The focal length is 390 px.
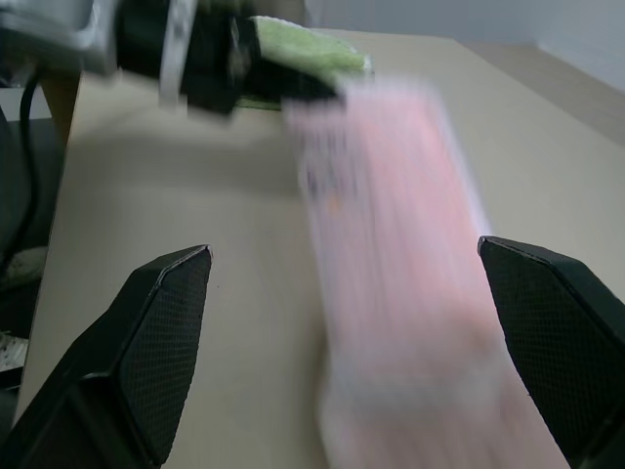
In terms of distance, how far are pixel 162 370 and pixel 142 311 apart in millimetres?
13

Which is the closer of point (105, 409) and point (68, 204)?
point (105, 409)

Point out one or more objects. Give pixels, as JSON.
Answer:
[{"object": "towel", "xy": [391, 195]}]

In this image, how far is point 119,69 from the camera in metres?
0.211

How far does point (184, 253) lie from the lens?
0.092 meters

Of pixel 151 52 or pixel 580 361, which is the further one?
pixel 151 52

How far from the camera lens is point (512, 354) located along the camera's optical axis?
0.285 feet

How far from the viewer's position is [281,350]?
0.187 metres

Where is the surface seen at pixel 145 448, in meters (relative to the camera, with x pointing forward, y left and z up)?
(0.063, 0.027, -0.035)

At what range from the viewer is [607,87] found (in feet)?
1.976

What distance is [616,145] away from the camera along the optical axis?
0.442 m

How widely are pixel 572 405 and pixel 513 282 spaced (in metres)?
0.028

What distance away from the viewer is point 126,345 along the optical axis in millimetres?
59

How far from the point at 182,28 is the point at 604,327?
8.41 inches

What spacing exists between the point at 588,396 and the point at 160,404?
0.239 ft

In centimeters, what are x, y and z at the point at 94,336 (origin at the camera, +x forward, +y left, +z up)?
(6.0, 3.4, -1.6)

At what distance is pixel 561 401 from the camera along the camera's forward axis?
0.229ft

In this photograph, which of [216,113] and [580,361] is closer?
[580,361]
